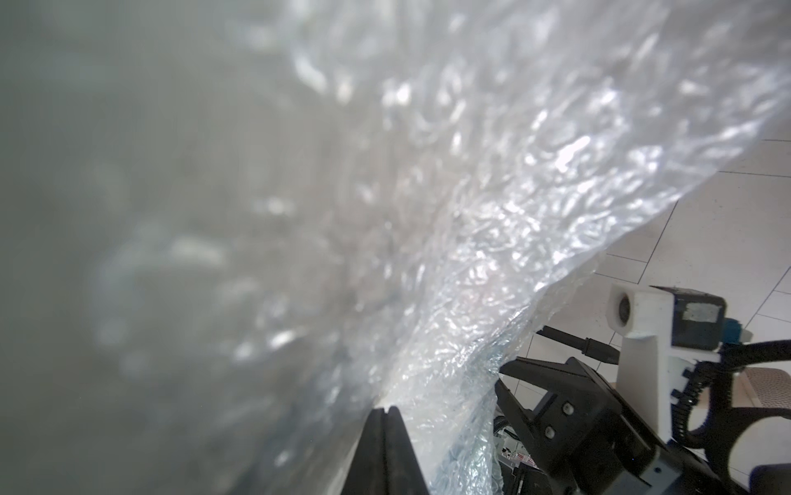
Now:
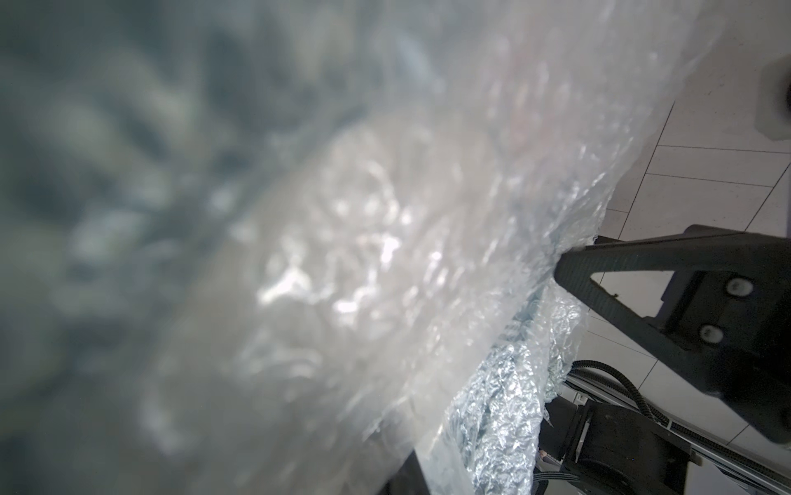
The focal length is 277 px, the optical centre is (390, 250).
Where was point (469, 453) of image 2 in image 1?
out of view
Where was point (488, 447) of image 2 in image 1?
out of view
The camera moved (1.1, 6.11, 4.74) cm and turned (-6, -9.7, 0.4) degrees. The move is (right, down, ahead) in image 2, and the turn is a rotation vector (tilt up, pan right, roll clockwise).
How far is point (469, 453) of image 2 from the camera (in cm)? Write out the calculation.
In image 1: out of view, so can't triangulate
Depth by eye ≈ 14.9 cm
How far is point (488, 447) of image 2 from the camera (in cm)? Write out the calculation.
In image 1: out of view, so can't triangulate
Depth by eye ≈ 15.9 cm
